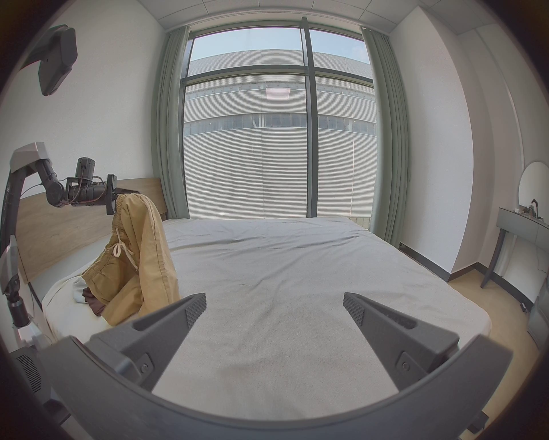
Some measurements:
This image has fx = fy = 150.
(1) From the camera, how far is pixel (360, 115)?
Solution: Its depth is about 127.0 centimetres.
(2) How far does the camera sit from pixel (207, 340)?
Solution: About 30.7 centimetres from the camera.
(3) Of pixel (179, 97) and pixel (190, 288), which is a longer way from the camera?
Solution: That would be pixel (179, 97).
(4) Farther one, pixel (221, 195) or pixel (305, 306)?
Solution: Pixel (221, 195), I'd say.
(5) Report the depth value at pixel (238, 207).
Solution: 159.5 centimetres or so.
